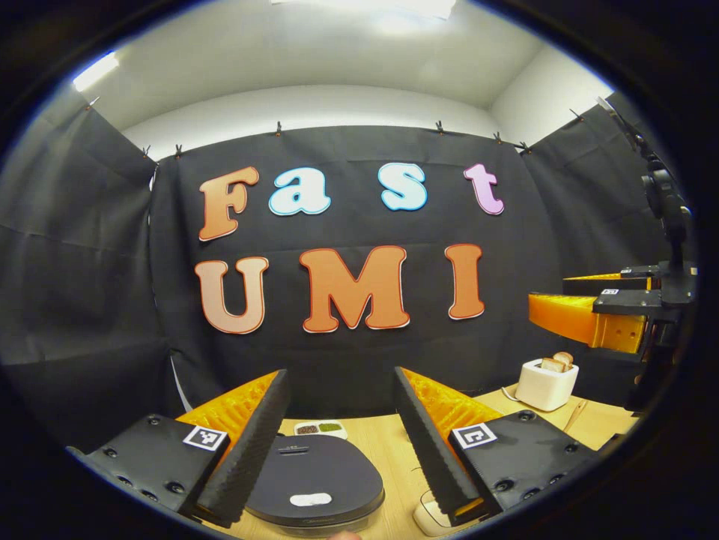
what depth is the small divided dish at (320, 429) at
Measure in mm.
608 millimetres

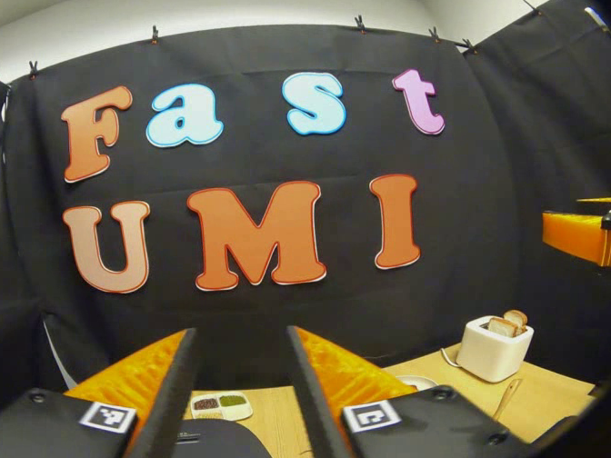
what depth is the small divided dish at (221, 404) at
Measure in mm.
640 millimetres

